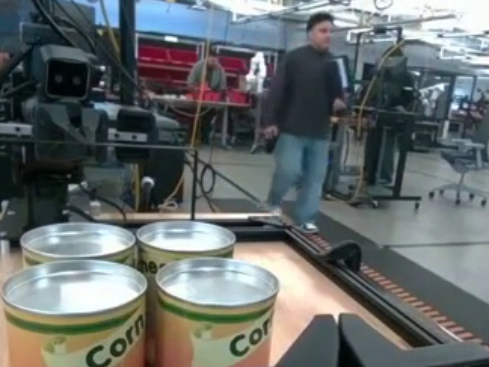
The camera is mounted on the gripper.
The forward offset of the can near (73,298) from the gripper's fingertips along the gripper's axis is 11.8 centimeters.
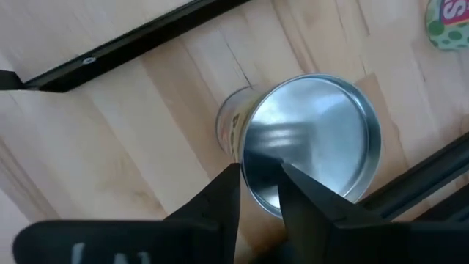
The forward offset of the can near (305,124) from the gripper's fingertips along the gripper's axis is 0.5 centimeters.
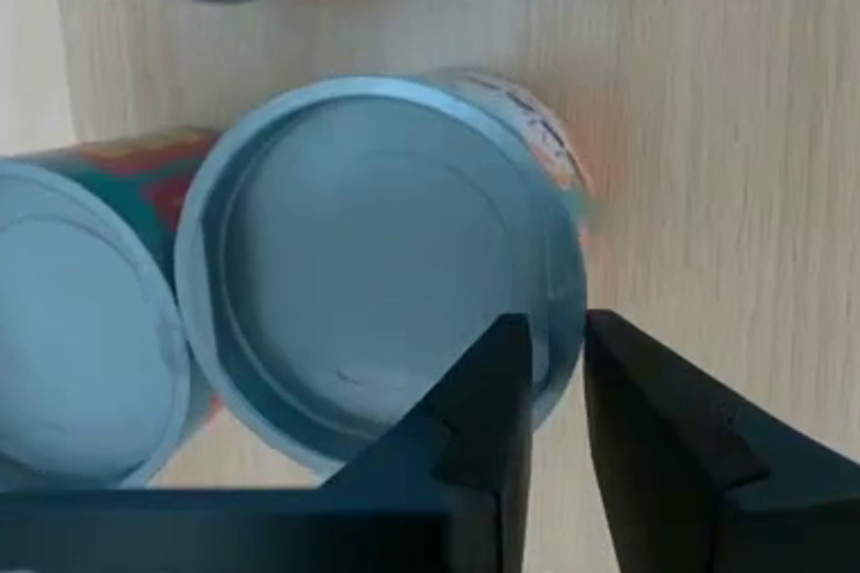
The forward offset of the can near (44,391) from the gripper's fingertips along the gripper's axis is 1.9 centimeters.
